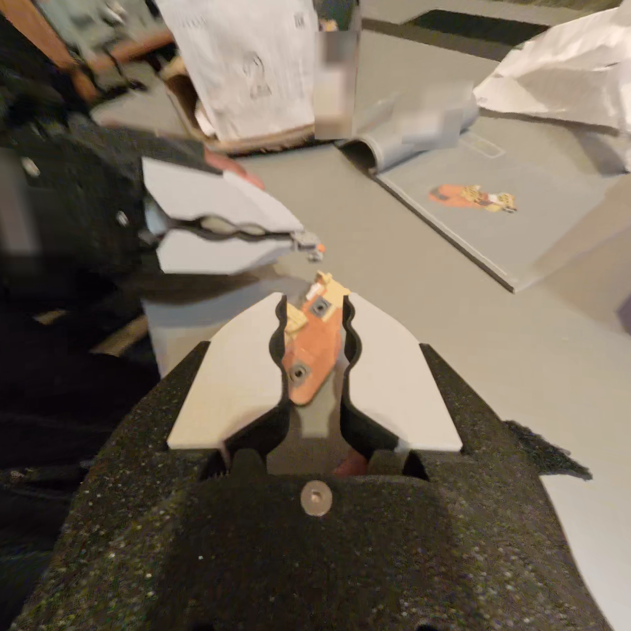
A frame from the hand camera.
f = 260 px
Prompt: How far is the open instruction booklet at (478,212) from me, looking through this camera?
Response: Around 23.9 centimeters

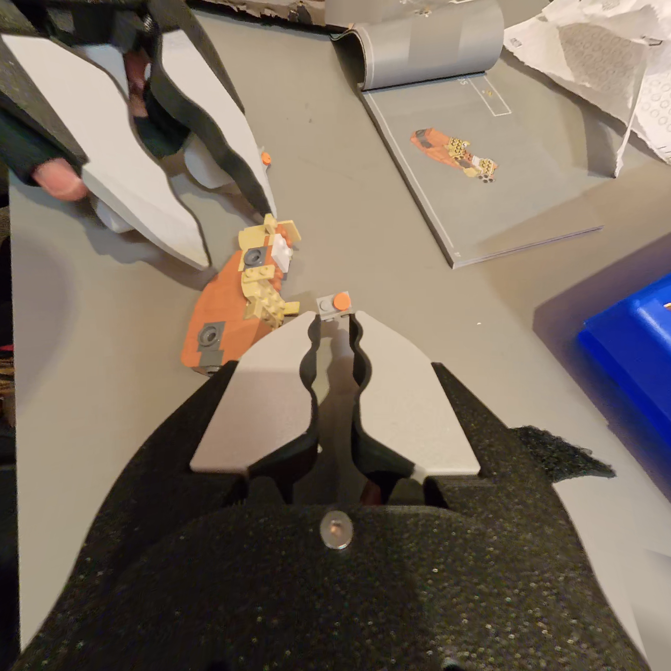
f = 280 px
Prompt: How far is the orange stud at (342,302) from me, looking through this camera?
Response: Around 13.3 centimeters

